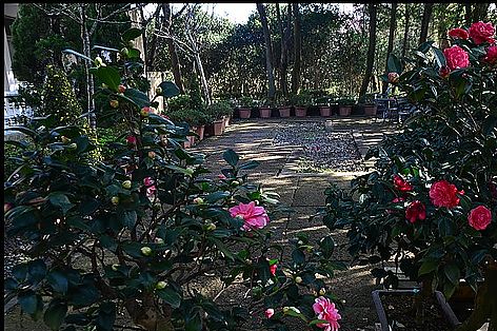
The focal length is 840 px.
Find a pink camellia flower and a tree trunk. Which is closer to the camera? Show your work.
Pink camellia flower: pixel (250, 215), depth ≈ 227.6 cm
Tree trunk: pixel (496, 330), depth ≈ 261.2 cm
Depths: 227.6 < 261.2
Answer: pink camellia flower
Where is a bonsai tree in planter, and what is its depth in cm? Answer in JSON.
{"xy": [478, 174], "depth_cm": 250.3}
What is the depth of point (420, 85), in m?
2.337
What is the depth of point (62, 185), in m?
2.099
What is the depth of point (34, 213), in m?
2.038
